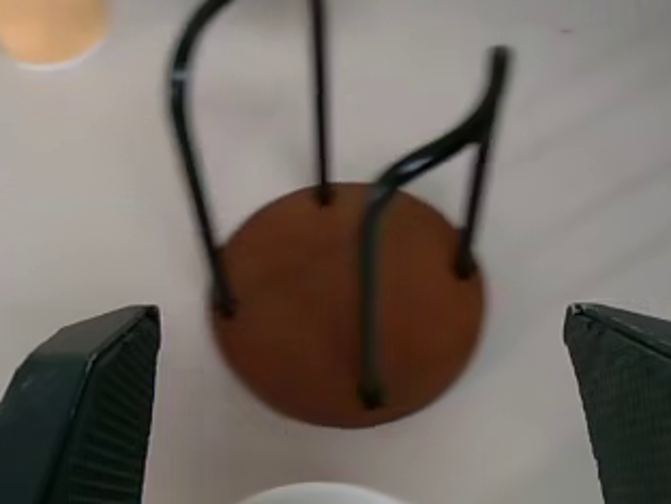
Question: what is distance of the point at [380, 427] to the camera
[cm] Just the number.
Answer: 29.4

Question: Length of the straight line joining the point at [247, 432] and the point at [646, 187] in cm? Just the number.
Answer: 18.7

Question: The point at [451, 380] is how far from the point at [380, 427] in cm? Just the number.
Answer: 3.0

